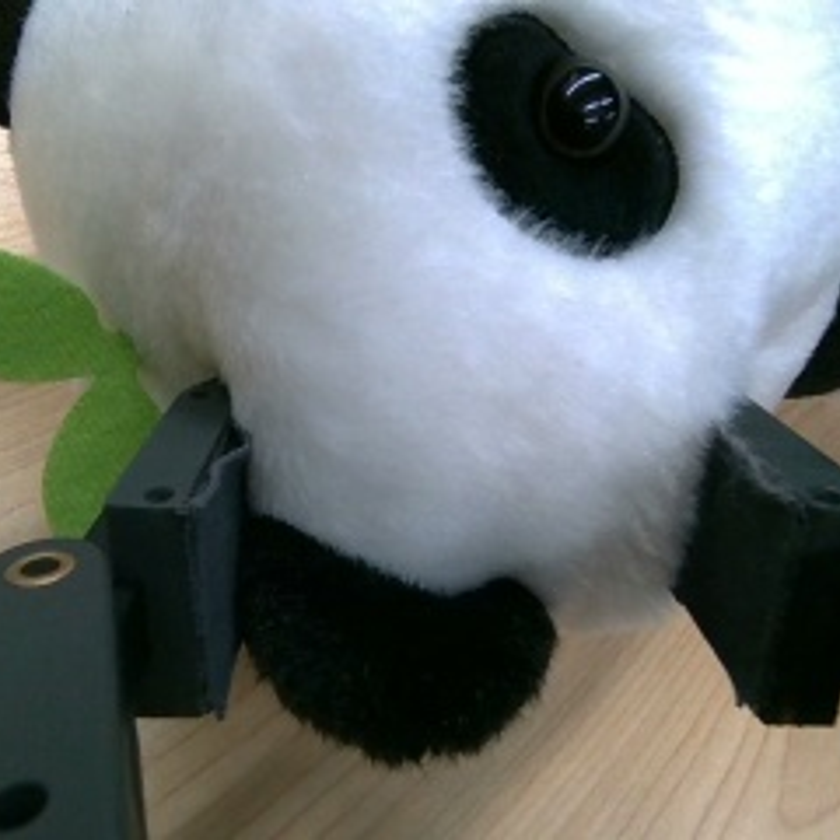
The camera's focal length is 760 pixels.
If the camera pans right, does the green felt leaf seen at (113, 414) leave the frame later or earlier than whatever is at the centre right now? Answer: earlier
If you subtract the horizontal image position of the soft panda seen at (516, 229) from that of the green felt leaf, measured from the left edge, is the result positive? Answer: no
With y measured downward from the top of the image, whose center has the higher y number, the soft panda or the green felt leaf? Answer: the green felt leaf
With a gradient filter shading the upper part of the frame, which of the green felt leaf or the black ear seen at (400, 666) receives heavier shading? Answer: the green felt leaf
